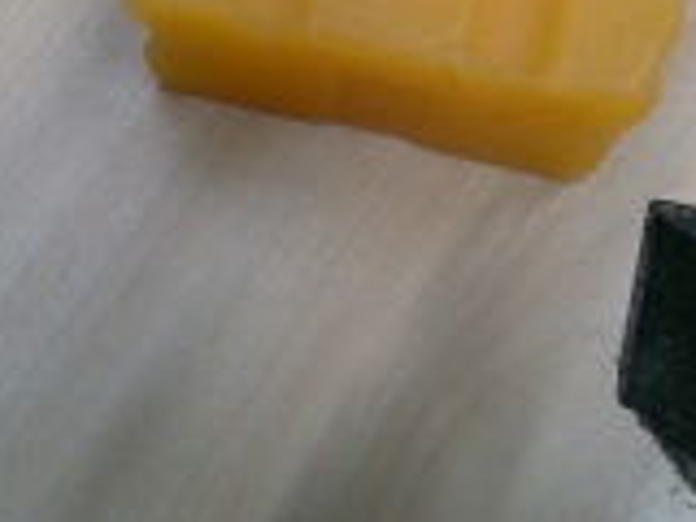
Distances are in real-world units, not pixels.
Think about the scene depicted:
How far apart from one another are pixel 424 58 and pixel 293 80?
0.02 m

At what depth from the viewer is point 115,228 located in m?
0.14

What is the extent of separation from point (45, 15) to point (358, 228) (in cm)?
6.3

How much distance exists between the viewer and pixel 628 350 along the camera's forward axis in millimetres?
102

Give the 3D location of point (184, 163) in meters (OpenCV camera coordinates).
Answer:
(-0.026, -0.015, 0.145)

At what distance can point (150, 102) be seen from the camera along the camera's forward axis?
0.15 metres

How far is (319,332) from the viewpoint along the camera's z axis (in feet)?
0.46

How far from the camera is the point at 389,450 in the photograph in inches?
5.42

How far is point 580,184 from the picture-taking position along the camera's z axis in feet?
0.49

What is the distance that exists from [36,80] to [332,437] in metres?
0.07

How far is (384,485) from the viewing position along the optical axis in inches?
5.37

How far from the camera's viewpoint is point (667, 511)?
139 mm

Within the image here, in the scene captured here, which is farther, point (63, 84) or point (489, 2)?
point (63, 84)

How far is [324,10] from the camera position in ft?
0.39

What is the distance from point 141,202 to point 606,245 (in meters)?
0.07

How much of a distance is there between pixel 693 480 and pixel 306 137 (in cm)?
7.7

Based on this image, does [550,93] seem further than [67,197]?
No

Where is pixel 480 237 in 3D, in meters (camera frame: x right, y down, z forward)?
(0.019, -0.004, 0.146)

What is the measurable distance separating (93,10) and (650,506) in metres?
0.11

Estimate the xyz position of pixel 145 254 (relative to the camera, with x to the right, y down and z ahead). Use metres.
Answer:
(-0.031, -0.001, 0.141)
